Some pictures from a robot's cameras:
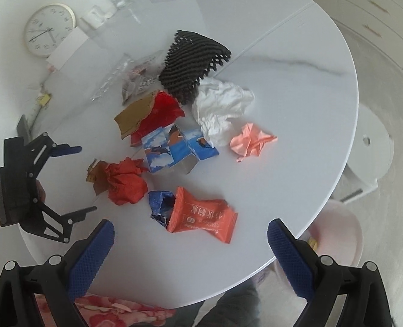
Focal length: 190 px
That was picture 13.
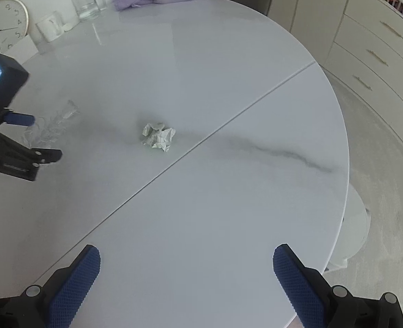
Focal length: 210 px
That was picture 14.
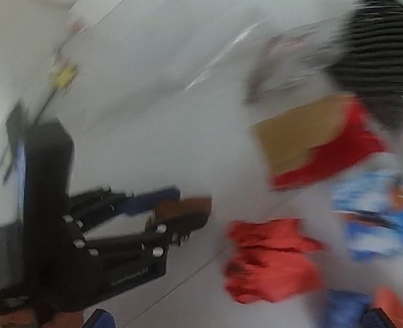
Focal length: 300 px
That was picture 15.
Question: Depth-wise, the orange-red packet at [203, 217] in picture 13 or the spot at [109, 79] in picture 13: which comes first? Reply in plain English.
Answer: Weighing the orange-red packet at [203, 217] in picture 13 against the spot at [109, 79] in picture 13 for camera distance, the nearer is the orange-red packet at [203, 217] in picture 13.

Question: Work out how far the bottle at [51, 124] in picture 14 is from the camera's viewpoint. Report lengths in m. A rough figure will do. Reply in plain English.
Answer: The bottle at [51, 124] in picture 14 lies at roughly 0.31m from the camera.

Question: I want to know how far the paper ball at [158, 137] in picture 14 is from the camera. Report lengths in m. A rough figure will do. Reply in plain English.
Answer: From the lens, the paper ball at [158, 137] in picture 14 is about 0.26m away.

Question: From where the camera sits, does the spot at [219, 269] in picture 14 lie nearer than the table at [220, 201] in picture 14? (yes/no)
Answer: Yes

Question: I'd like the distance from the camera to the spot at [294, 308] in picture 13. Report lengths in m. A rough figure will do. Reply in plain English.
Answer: Measured from the camera, the spot at [294, 308] in picture 13 is 0.69m away.

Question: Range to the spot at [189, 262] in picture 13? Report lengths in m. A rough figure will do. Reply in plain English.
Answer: The distance from the camera to the spot at [189, 262] in picture 13 comes out to 0.22m.

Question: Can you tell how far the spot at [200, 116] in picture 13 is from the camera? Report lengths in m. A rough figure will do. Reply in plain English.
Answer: Measured from the camera, the spot at [200, 116] in picture 13 is 0.24m away.

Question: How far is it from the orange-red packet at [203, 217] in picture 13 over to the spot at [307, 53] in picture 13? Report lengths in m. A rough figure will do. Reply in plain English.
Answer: The distance separating the orange-red packet at [203, 217] in picture 13 and the spot at [307, 53] in picture 13 is roughly 0.32m.

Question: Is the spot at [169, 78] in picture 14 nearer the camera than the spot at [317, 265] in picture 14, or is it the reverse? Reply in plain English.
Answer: Between the spot at [169, 78] in picture 14 and the spot at [317, 265] in picture 14, the one closer to the camera is the spot at [317, 265] in picture 14.

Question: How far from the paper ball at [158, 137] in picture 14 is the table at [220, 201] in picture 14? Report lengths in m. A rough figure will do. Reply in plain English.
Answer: A straight line from the table at [220, 201] in picture 14 to the paper ball at [158, 137] in picture 14 would be 0.11m long.

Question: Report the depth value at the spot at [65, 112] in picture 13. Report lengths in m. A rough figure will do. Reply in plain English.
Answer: Measured from the camera, the spot at [65, 112] in picture 13 is 0.41m away.

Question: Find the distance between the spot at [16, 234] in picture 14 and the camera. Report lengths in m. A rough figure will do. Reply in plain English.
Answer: Relative to the camera, the spot at [16, 234] in picture 14 sits at a depth of 0.22m.

